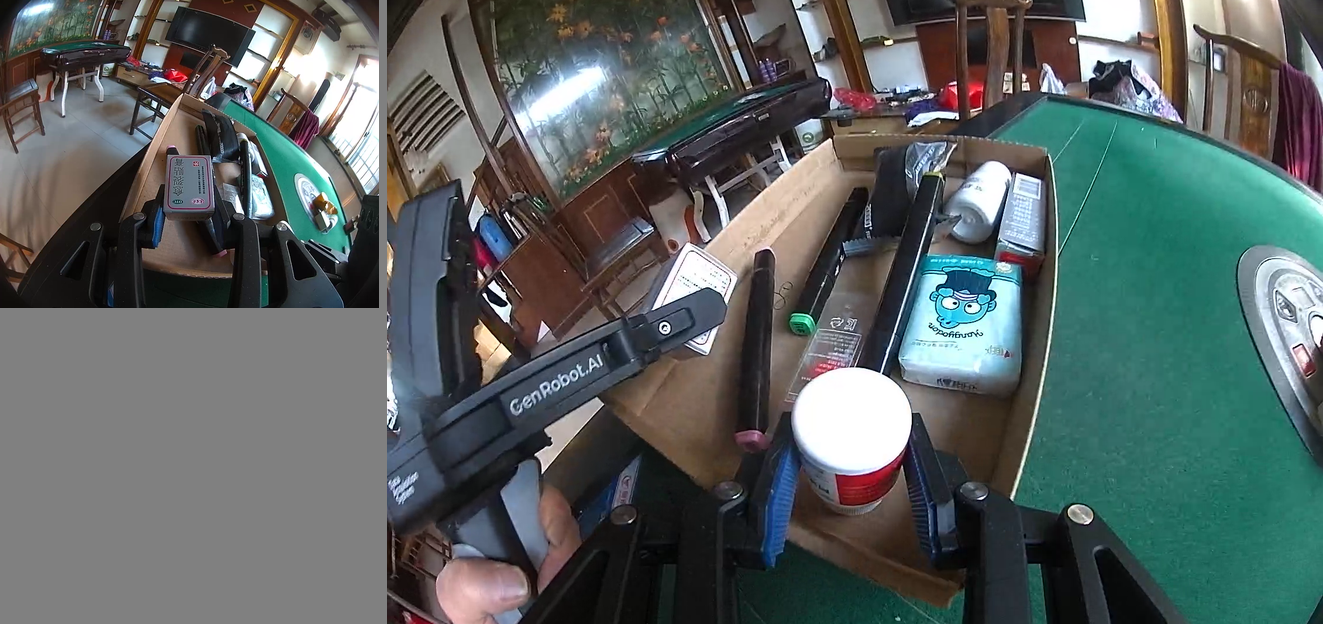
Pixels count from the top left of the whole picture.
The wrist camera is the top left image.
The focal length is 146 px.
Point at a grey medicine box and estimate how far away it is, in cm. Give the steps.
Pixel: (189, 187)
Edges: (165, 187), (213, 188)
Span in the image = √((213 − 165)² + (188 − 187)²) = 48 px
Actual span ≈ 3.3 cm
Distance = focal length × actual span / span in the image = 146 × 3.3 / 48 = 10.0 cm
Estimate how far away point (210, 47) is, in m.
0.682
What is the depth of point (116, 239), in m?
0.062
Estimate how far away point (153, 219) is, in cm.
7.7
